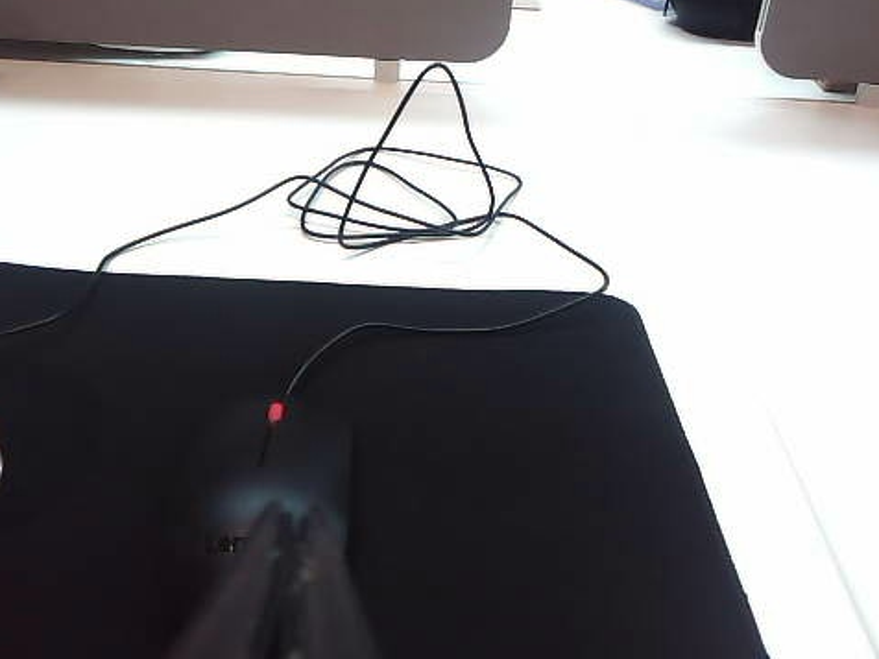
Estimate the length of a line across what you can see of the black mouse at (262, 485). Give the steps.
Actual span: about 5.4 cm
Edges: (183, 485), (348, 485)
Span in the image = 348 - 183 = 165 px
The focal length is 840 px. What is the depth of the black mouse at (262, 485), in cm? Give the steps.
Distance from the camera = focal length * actual span / span in the image = 840 * 5.4 / 165 = 27.5 cm
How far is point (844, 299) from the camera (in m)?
0.44
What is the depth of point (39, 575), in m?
0.27
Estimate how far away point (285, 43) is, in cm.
72.3
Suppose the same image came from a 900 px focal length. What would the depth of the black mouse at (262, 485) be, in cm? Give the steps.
Distance from the camera = focal length * actual span / span in the image = 900 * 5.4 / 165 = 29.5 cm
